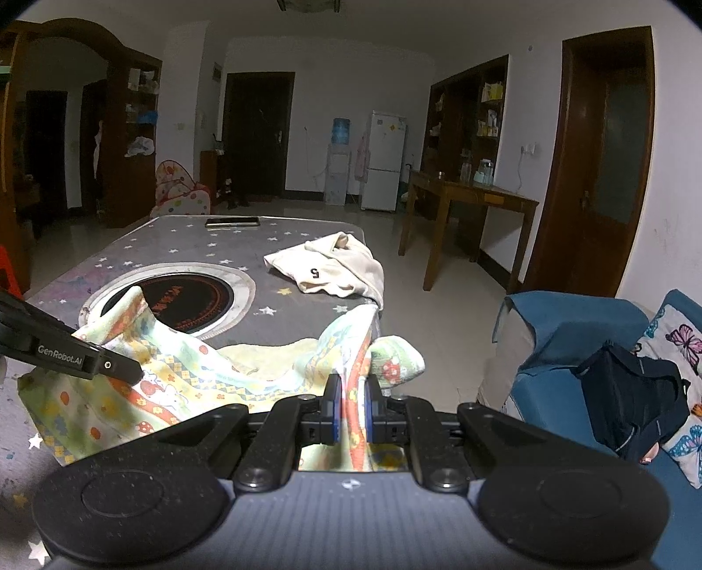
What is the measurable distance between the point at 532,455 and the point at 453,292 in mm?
2383

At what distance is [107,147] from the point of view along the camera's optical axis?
2.666 m

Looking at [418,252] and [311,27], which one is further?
[311,27]

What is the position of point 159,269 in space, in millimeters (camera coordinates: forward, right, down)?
(588, -392, -68)

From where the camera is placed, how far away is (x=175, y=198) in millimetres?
3012

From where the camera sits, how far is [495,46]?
2.241 meters

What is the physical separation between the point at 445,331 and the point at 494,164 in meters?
1.748

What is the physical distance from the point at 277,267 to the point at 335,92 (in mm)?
4640

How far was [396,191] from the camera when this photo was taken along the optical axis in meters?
4.423

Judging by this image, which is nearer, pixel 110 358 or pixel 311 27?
pixel 110 358

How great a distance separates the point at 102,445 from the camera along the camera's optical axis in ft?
0.545

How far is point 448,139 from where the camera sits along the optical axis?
392.8 centimetres

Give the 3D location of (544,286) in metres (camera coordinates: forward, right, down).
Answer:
(2.116, 1.437, -0.123)

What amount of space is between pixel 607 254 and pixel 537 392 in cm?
137.1

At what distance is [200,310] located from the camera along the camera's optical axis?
18.63 inches

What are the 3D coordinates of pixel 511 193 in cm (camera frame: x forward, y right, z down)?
(211.8, 119.5, -81.8)

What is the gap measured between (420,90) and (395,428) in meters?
5.271

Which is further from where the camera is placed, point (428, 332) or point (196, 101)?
point (196, 101)

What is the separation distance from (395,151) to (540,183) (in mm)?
2656

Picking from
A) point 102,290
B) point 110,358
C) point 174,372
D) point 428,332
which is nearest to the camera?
point 110,358

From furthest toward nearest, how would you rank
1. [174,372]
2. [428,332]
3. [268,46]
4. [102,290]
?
[268,46] > [428,332] > [102,290] > [174,372]

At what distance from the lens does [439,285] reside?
2.386 metres

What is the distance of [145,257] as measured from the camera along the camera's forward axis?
2.088 feet
